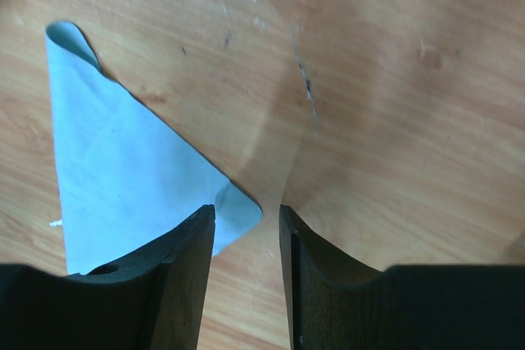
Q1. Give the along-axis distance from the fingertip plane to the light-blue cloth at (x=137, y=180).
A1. 1.9 centimetres

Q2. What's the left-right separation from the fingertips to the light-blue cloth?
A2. 5.6 centimetres left

